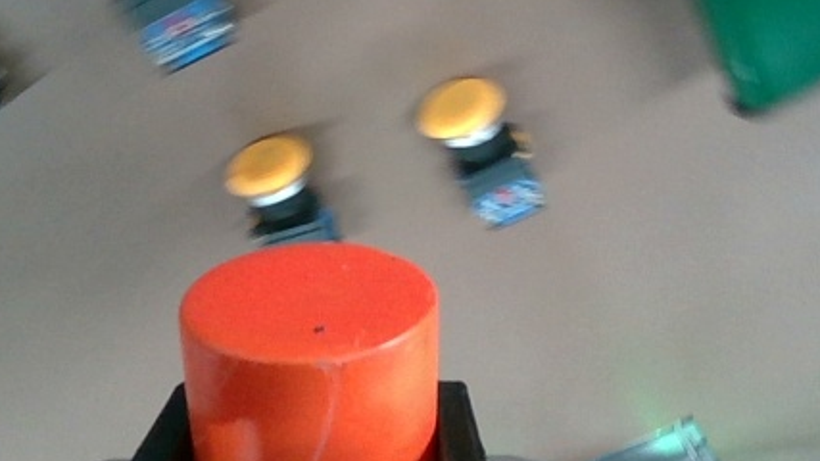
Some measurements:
**So how far away from us is the yellow button seen at (x=467, y=104) in this picture?**
about 35.7 centimeters

**How far should the jaws open to grab the yellow button seen at (x=467, y=104)?**
about 4.3 centimeters

**If I'm looking through this camera, how far away is the orange cylinder?**
about 11.6 centimeters

**Straight-line distance, the yellow button seen at (x=467, y=104) to the orange cylinder seen at (x=310, y=339)?**
about 25.2 centimeters

